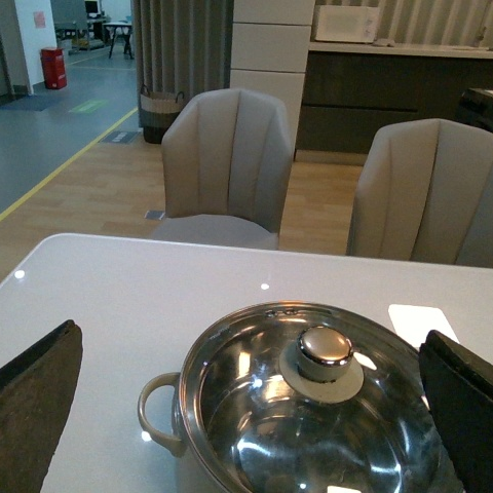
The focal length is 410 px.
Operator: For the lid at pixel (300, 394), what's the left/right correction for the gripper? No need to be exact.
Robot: Right by 6cm
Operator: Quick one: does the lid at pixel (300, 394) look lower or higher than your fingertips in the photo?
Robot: Lower
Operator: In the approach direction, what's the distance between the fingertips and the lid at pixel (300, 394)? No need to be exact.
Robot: Around 15cm
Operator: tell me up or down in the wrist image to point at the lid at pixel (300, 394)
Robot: Down
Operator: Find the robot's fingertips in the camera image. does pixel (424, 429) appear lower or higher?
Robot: Lower
